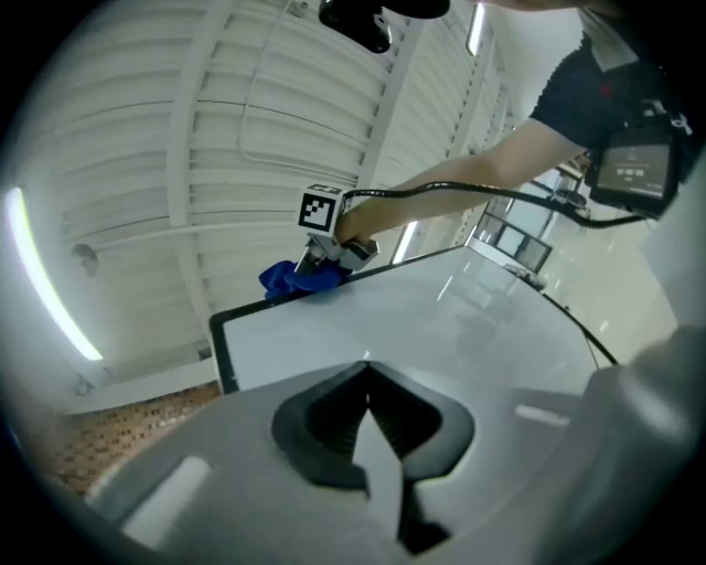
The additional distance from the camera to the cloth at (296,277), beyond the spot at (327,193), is 0.062 m.
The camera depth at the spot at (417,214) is 0.268 m.
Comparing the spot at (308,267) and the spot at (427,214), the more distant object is the spot at (308,267).
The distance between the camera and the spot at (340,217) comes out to 0.288 m.
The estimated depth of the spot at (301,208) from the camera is 0.250 m.
